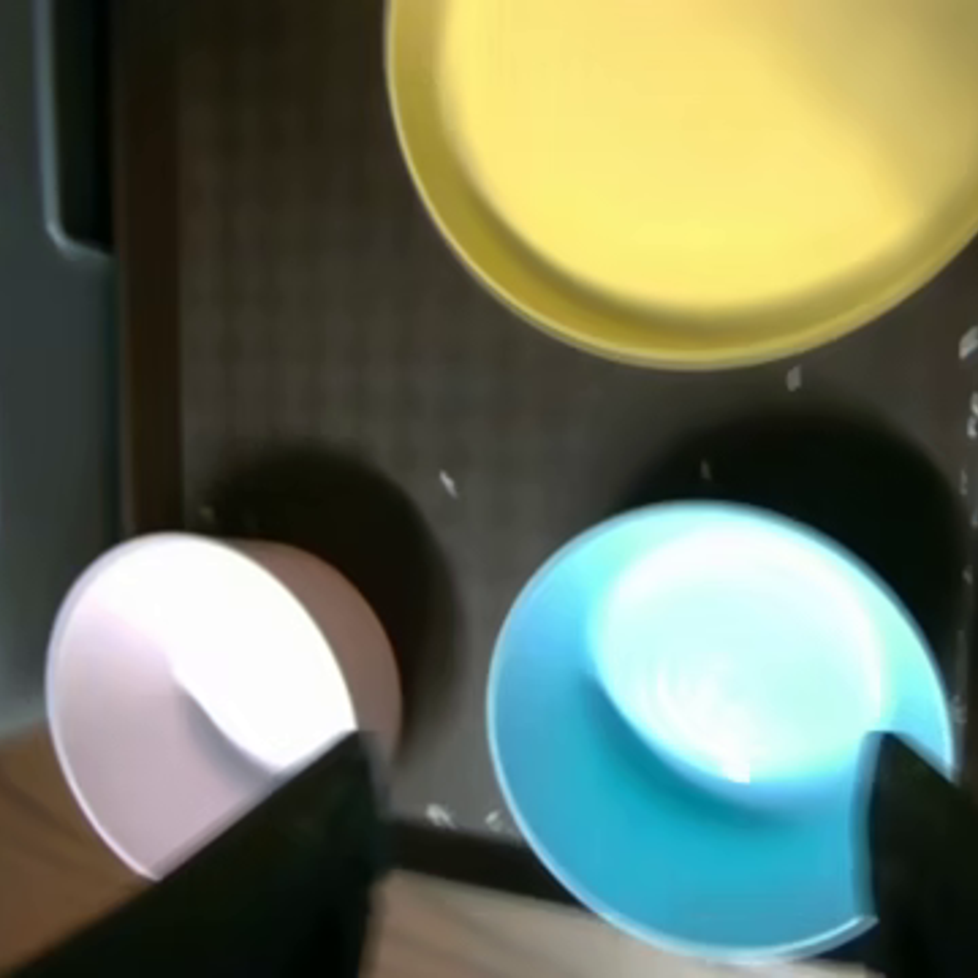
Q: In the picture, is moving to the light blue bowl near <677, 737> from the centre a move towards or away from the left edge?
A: Away from
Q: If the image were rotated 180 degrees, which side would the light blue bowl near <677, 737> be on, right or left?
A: Left
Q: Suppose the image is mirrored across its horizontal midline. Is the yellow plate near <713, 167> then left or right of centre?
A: Right
